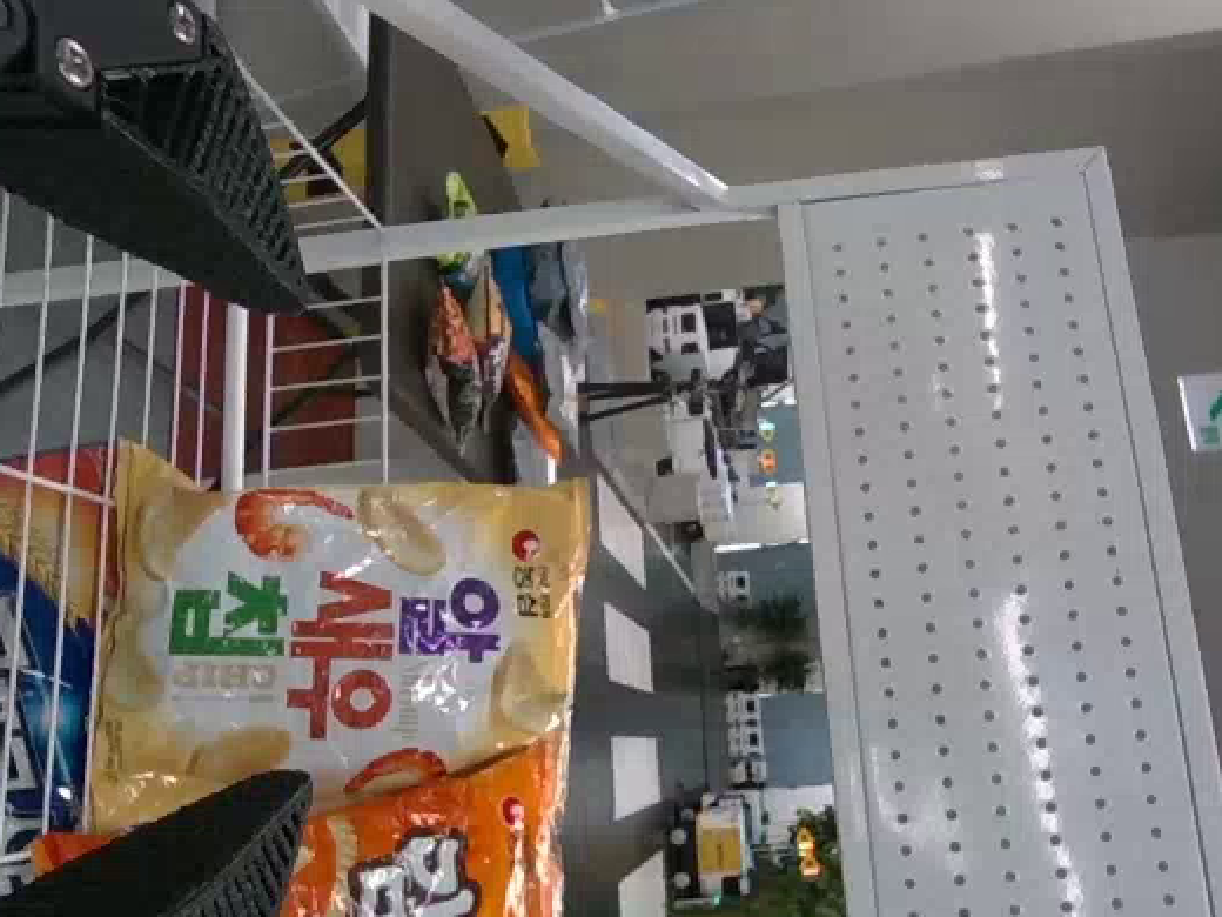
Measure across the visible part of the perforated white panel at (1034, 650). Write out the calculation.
Physical size ~ 18.7 cm
Edges: (829, 685), (1193, 624)
Apparent size = sqrt((1193 - 829)**2 + (685 - 624)**2) = 369 px
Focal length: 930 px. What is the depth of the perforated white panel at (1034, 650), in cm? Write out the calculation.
Depth = focal length * physical size / apparent size = 930 * 18.7 / 369 = 47.1 cm
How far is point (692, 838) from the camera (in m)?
7.250
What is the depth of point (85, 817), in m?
0.433
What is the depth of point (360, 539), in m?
0.467
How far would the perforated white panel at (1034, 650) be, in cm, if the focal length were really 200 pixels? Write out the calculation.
Depth = focal length * physical size / apparent size = 200 * 18.7 / 369 = 10.1 cm
